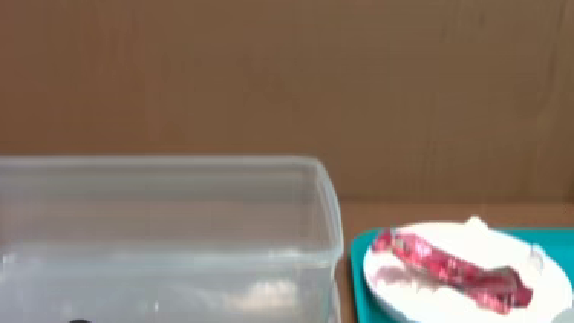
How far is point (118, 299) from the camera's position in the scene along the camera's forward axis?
0.319 m

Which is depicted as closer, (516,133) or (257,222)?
(257,222)

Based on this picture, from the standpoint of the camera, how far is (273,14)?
57.1 centimetres

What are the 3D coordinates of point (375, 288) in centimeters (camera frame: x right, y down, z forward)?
(7.6, 10.8, 41.6)

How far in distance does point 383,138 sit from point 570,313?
0.322 metres

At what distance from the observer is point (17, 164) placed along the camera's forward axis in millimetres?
471

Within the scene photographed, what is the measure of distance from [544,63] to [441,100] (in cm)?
13.3

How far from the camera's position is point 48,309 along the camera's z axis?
12.64 inches

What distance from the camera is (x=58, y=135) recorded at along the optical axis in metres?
0.632

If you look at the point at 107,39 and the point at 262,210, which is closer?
the point at 262,210

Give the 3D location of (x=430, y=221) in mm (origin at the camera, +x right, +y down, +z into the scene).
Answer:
(175, 73, 588)

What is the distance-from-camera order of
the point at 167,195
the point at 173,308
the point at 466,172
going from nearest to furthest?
the point at 173,308
the point at 167,195
the point at 466,172

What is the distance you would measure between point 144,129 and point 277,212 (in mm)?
225

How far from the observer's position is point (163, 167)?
1.568 feet

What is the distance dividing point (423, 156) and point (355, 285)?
245 mm

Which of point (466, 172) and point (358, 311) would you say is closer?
point (358, 311)

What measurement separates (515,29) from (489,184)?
0.200 meters

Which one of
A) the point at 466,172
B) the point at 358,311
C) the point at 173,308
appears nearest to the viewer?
the point at 173,308

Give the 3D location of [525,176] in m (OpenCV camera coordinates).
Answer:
(0.319, 0.020, 0.633)

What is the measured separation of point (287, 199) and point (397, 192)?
207mm

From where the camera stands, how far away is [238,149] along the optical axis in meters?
0.629

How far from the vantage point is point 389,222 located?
588 millimetres

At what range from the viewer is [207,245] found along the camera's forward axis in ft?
1.671
